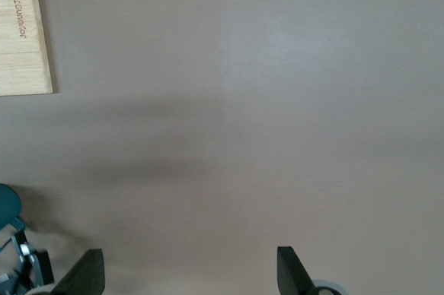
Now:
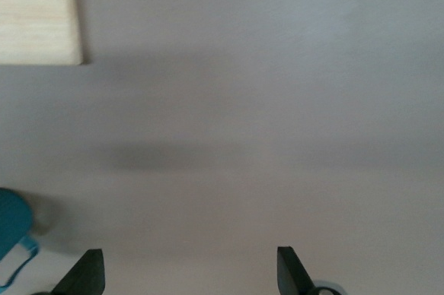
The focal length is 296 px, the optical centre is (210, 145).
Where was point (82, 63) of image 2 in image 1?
[53, 92]
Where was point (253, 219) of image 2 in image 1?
[179, 196]
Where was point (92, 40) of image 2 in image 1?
[59, 77]
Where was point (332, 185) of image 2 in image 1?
[231, 166]
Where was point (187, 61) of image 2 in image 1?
[122, 87]
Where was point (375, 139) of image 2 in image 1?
[255, 132]
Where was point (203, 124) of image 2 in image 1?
[136, 128]
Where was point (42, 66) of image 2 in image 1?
[27, 96]
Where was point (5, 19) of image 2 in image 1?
[3, 67]
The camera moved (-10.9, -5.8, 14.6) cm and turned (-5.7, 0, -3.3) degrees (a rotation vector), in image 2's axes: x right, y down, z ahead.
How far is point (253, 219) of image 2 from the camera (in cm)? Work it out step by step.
Same point in image 1: (179, 196)
Lens distortion: small
Without the rotation = (179, 196) rotated by (5.7, 0, 3.3) degrees = (177, 164)
Parallax in x = 177 - 253 = -76 px
Pixels from centre = 177 - 210 = -33 px
Depth = (focal length · move right - pixels from centre · move ahead) / parallax = (296 · (-10.9) - (-33) · 14.6) / (-76) = (-3226.4 - (-481.8)) / (-76) = -2744.6 / (-76) = 36.1 cm
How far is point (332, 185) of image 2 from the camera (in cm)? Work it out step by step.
Same point in image 1: (231, 166)
Lens distortion: small
Without the rotation = (231, 166) rotated by (5.7, 0, 3.3) degrees = (231, 138)
Parallax in x = 231 - 332 = -101 px
Pixels from centre = 231 - 210 = 21 px
Depth = (focal length · move right - pixels from centre · move ahead) / parallax = (296 · (-10.9) - 21 · 14.6) / (-101) = (-3226.4 - 306.6) / (-101) = -3533 / (-101) = 35.0 cm
